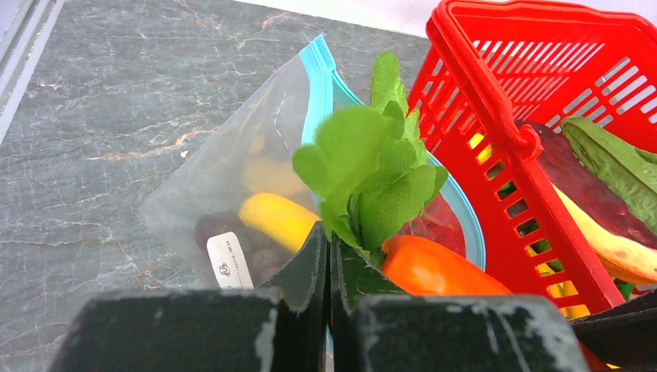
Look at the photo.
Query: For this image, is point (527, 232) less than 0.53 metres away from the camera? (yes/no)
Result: Yes
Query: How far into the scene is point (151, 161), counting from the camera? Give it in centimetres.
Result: 39.8 centimetres
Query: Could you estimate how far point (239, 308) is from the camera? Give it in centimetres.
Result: 3.3 centimetres
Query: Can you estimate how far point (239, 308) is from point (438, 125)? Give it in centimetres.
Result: 32.0 centimetres
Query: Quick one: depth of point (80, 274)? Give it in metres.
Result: 0.324 metres
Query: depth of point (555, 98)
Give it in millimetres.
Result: 472 millimetres
